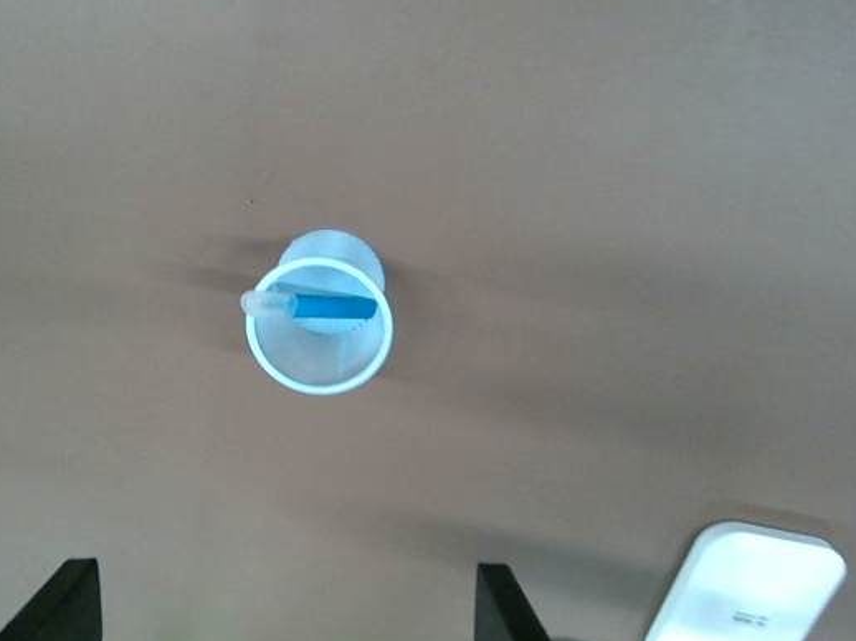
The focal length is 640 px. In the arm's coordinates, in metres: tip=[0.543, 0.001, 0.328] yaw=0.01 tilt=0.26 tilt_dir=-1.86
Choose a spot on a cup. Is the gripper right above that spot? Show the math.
Cup: at (321, 390)
Spot straight below the gripper: (351, 264)
Offset right in the image ≈ -0.016 m
Offset up in the image ≈ -0.062 m
Image right, in the arm's axes = (cos(yaw), sin(yaw)) = (cos(0.01), sin(0.01)) = (1.000, 0.010)
Image up, in the arm's axes = (-sin(yaw), cos(yaw)) = (-0.010, 1.000)
Move = offset right * image right + offset up * image up = -0.016 * (1.000, 0.010) + (-0.062) * (-0.010, 1.000) = (-0.015, -0.062) m
Target = tip + move = (0.543, 0.001) + (-0.015, -0.062) = (0.528, -0.061) m
Length of the move = sqrt((-0.015)^2 + (-0.062)^2) = 0.064 m
Lined up (within 0.02 m)? 0.064 >= 0.02, so no
